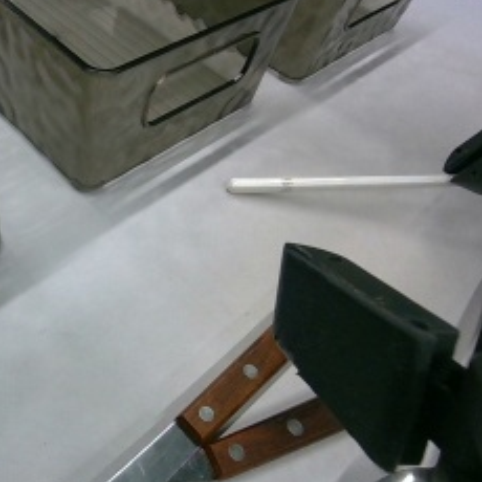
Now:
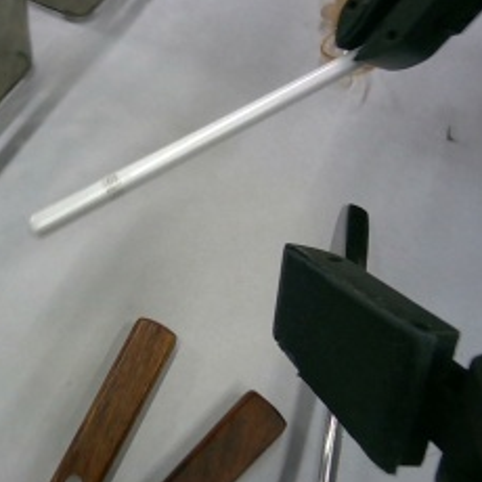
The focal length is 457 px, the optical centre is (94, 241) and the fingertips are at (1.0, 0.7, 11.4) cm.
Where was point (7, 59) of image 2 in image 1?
[244, 87]
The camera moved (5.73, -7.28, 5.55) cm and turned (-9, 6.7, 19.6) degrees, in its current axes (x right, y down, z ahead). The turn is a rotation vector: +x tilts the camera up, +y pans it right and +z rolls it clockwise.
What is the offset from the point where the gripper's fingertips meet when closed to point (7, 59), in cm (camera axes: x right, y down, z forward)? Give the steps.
Match in image 1: (244, 87)
Lens distortion: small
Without the rotation = (244, 87) rotated by (9, -6.7, -19.6) degrees = (122, -28)
Shift in x = 122 - 7 = 115 px
Pixels from centre = 122 - 94 = 28 px
Depth = (focal length * move right - pixels from centre * move ahead) / shift = (457 * 5.73 - 28 * 5.55) / 115 = (2618.61 - 155.4) / 115 = 2463.21 / 115 = 21.4 cm
Right of the camera = (x - centre x) * depth / focal length = (7 - 94) * 21.4 / 457 = -4.1 cm
Down from the camera = (y - centre y) * depth / focal length = (59 - 241) * 21.4 / 457 = -8.5 cm
Offset = (right, down, depth) - fingertips = (-4.1, -8.5, 21.4) - (1.0, 0.7, 11.4) = (-5.1, -9.2, 10.0) cm
Is that point where the fingertips would close? no
